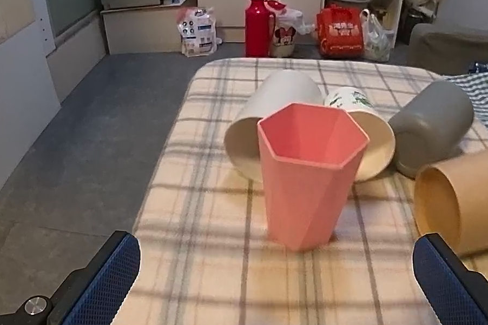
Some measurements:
(1) Which horizontal direction in the frame leads the red flask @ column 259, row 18 to the white cup @ column 352, row 100?
Solution: right
(2) In this photo, would you say the brown cup @ column 487, row 198 is down or up from the white cup @ column 352, row 100?
Solution: down
(3) Hey, can you tell me if the pink hexagonal cup @ column 313, row 147 is narrower than 110 mm? Reply YES or NO.
Solution: YES
(4) The brown cup @ column 487, row 198 is fixed in place; which horizontal direction should the pink hexagonal cup @ column 313, row 147 be shifted to reach it?
Solution: right
(5) compared to the pink hexagonal cup @ column 313, row 147, is the red flask closer to or farther from the camera?
Solution: farther
(6) Seen from the camera, does the brown cup @ column 487, row 198 have to move closer or farther to get over to the red flask?
Solution: farther
(7) Tell me: is the white cup @ column 352, row 100 closer to or farther from the camera than the red flask?
Solution: closer
(8) What vertical direction in the picture is the red flask from the pink hexagonal cup @ column 313, row 147, up or down?
Solution: up
